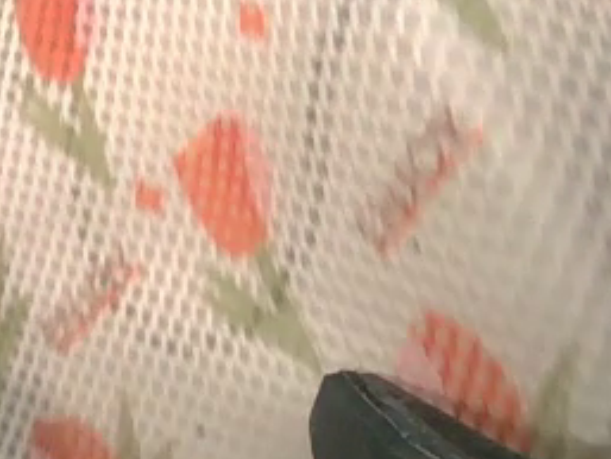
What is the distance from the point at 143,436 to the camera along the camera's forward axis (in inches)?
6.45

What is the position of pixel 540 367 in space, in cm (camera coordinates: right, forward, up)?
(2.8, 13.5, -1.7)

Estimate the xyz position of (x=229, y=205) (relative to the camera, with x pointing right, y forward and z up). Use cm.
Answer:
(-1.2, 15.8, 0.4)

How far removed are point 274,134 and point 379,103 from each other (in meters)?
0.017

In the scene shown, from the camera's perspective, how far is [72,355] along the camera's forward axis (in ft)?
0.564

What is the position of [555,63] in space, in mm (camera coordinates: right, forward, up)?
(29, 134, 20)

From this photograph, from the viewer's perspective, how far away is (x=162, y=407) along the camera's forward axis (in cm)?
16.3

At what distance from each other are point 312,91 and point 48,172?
0.053m

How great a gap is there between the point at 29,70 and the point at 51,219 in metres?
0.027

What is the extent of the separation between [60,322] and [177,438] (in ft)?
0.099

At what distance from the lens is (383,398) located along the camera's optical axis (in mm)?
134

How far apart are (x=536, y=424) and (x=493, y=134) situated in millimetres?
36

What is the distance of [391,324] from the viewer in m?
0.144

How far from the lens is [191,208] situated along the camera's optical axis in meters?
0.161

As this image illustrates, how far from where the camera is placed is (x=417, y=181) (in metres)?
0.141

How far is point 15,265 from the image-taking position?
0.178 metres

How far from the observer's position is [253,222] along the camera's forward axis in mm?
155
